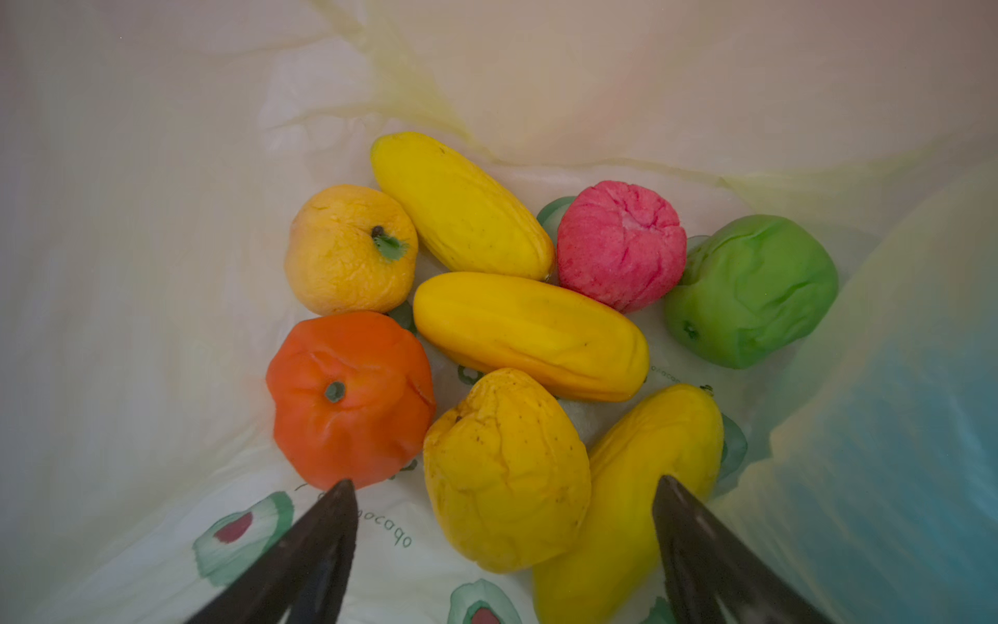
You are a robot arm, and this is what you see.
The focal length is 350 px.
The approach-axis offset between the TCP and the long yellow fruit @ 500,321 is 3.3 inches.
